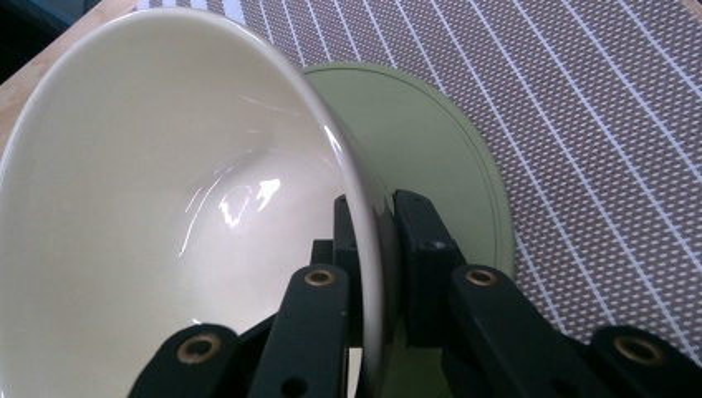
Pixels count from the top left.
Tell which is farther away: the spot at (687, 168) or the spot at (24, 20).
Farther: the spot at (24, 20)
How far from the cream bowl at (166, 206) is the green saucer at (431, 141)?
About 13.6 centimeters.
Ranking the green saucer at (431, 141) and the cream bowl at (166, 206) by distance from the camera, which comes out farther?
The cream bowl sits farther back.
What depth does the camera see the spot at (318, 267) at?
7.6 centimeters.
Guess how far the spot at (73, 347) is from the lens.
I'd estimate 16.2 centimeters.
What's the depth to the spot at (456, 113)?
Around 13.2 centimeters.
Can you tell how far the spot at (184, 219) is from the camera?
The camera is 18.4 centimeters from the spot at (184, 219).
